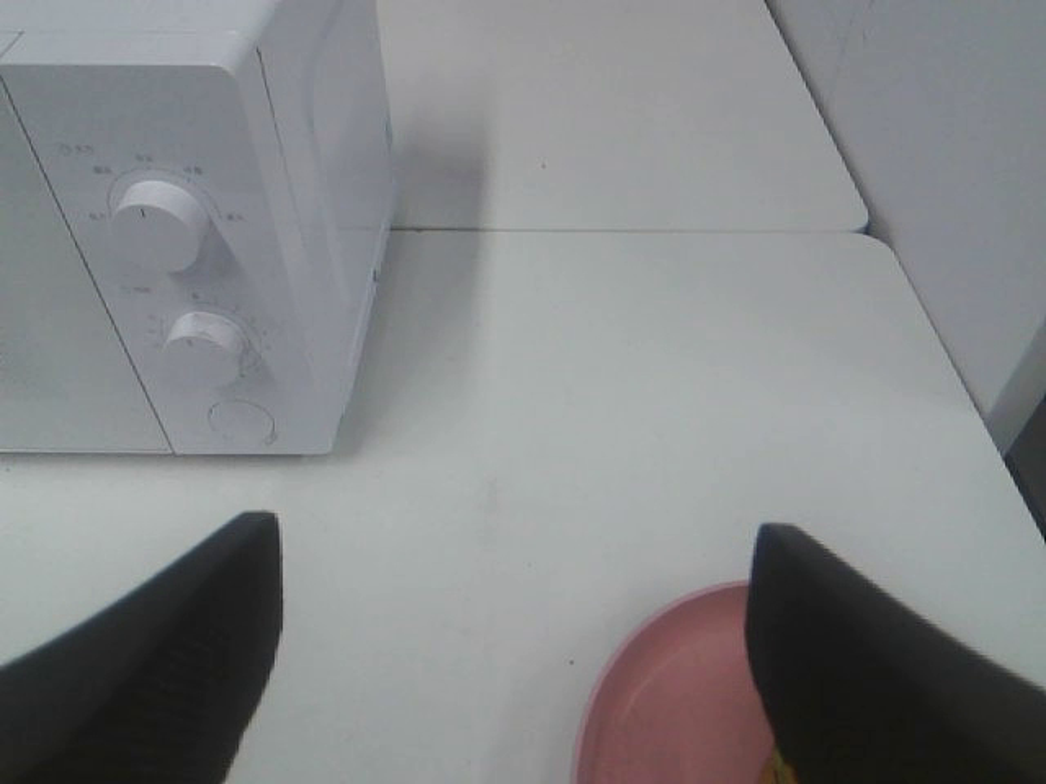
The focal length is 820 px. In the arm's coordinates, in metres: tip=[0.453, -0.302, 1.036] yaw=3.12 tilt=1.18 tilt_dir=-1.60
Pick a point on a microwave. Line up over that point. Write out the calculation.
Microwave: pixel (180, 237)
Where the gripper would land: below the picture
Gap right in the picture ≈ -0.138 m
Gap up in the picture ≈ 0.221 m
Picture right, in the arm's axes = (cos(yaw), sin(yaw)) = (cos(3.12), sin(3.12)) = (-1.000, 0.022)
Picture up, in the arm's axes = (-sin(yaw), cos(yaw)) = (-0.022, -1.000)
Move = gap right · picture right + gap up · picture up = -0.138 · (-1.000, 0.022) + 0.221 · (-0.022, -1.000) = (0.133, -0.224) m
Target = tip + move = (0.453, -0.302) + (0.133, -0.224) = (0.586, -0.526) m
Length of the move = √(0.133² + (-0.224)²) = 0.261 m
Already lined up (within 0.02 m)? 0.261 ≥ 0.02, so no
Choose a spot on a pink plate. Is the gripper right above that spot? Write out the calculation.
Pink plate: pixel (680, 704)
Where the gripper would land: below the picture
Gap right in the picture ≈ 0.081 m
Gap up in the picture ≈ 0.102 m
Picture right, in the arm's axes = (cos(yaw), sin(yaw)) = (cos(3.12), sin(3.12)) = (-1.000, 0.022)
Picture up, in the arm's axes = (-sin(yaw), cos(yaw)) = (-0.022, -1.000)
Move = gap right · picture right + gap up · picture up = 0.081 · (-1.000, 0.022) + 0.102 · (-0.022, -1.000) = (-0.083, -0.100) m
Target = tip + move = (0.453, -0.302) + (-0.083, -0.100) = (0.370, -0.402) m
Length of the move = √((-0.083)² + (-0.100)²) = 0.130 m
Lined up (within 0.02 m)? 0.130 ≥ 0.02, so no
